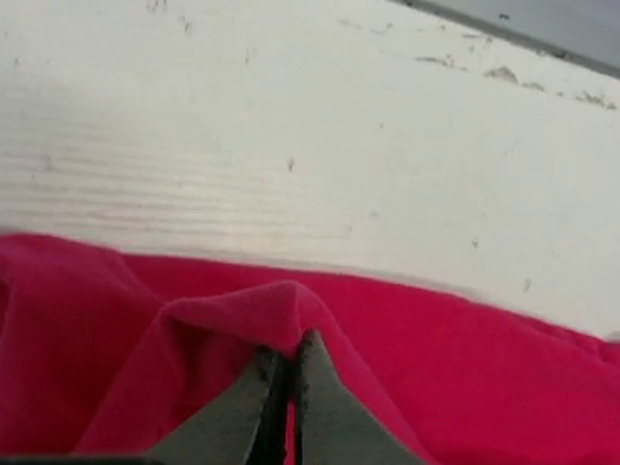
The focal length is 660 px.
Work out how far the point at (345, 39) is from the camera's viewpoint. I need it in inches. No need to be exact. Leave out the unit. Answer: 10
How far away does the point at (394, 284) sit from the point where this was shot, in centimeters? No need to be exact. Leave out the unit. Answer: 28
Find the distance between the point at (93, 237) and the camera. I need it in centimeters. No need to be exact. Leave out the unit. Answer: 21
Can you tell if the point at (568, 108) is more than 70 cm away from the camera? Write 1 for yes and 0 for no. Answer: 0
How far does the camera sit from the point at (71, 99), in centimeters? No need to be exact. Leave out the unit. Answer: 21
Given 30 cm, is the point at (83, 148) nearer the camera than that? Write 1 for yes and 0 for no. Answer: 1
